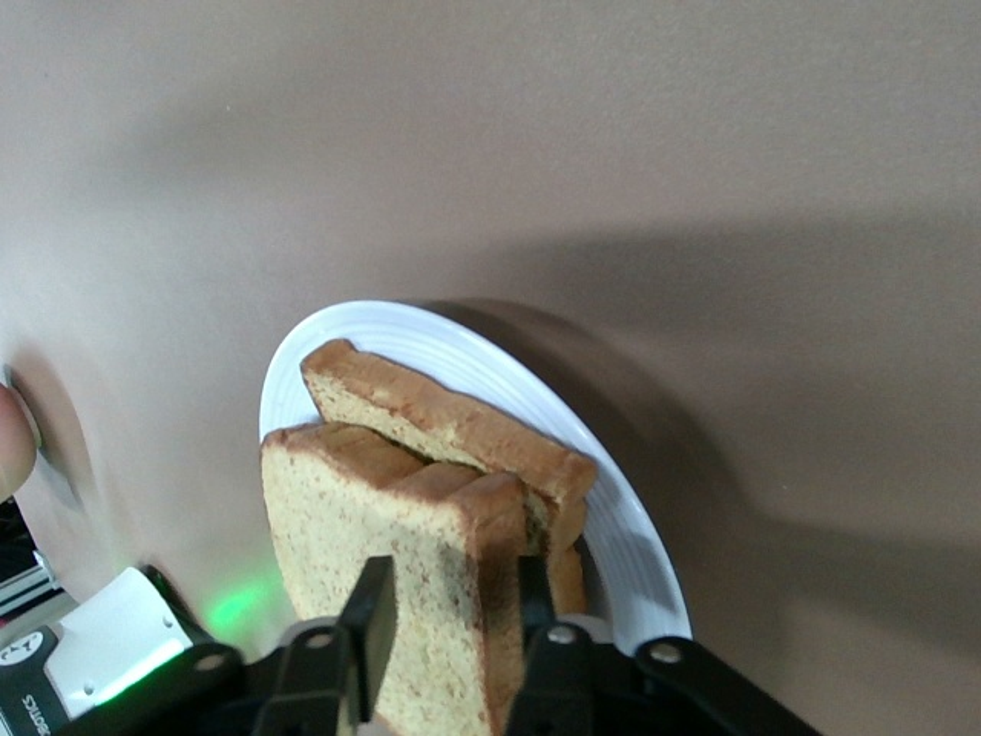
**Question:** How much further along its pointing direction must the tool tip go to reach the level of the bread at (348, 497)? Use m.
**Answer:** about 0.027 m

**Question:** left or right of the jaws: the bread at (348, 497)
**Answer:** left

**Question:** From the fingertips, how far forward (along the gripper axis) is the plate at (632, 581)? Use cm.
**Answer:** about 0.8 cm

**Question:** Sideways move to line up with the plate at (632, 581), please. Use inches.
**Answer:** 2.0 in to the right

